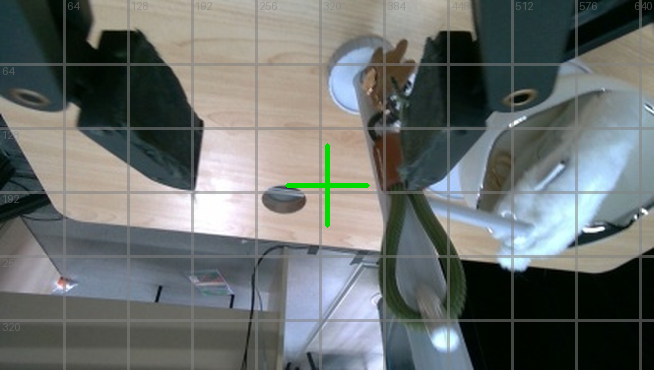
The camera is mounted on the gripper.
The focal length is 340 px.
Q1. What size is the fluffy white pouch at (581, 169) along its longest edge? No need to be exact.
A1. About 5 in

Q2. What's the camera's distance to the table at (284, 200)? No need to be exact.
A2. About 16 in

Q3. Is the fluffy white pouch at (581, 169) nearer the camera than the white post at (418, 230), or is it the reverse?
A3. The white post

